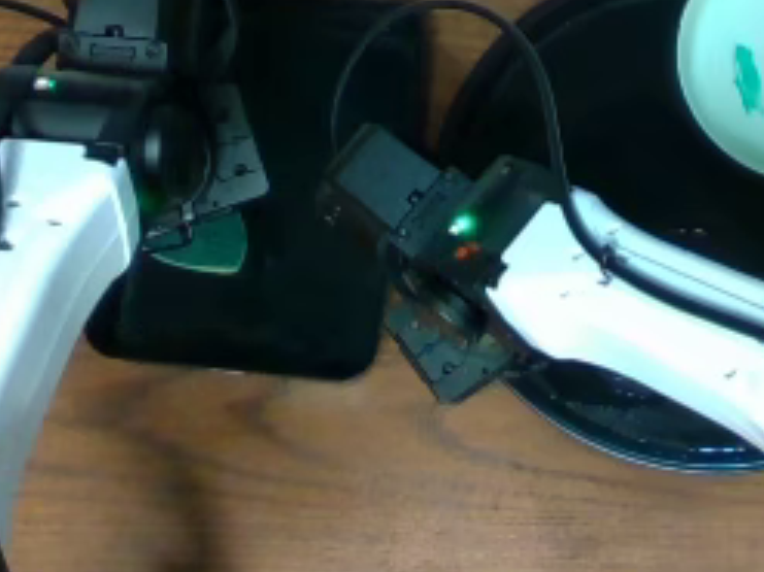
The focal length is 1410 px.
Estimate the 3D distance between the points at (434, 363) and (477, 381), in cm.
2.7
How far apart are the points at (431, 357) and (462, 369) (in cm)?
1.9
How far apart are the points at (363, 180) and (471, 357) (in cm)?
15.2
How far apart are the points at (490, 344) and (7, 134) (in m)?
0.29
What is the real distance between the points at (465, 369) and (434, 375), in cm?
1.8
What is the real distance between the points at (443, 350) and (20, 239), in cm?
33.0
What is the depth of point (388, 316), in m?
0.81
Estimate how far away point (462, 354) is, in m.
0.81
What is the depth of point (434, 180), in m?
0.71
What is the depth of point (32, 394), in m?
0.51
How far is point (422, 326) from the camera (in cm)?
81.0
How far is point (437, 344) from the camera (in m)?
0.81
